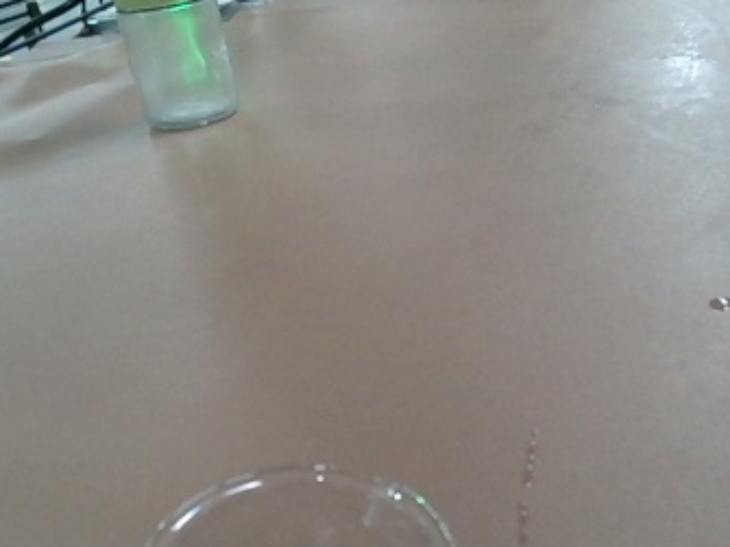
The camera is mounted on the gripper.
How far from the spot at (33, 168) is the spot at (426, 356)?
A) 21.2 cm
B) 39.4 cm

B) 39.4 cm

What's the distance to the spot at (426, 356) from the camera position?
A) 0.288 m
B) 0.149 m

A) 0.288 m

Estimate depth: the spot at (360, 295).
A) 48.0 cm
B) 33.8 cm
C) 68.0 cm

B) 33.8 cm

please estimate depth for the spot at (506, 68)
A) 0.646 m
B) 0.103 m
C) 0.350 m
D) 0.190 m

A) 0.646 m

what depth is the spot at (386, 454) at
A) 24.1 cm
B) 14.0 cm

A) 24.1 cm

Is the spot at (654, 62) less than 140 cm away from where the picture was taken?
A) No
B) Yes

B) Yes

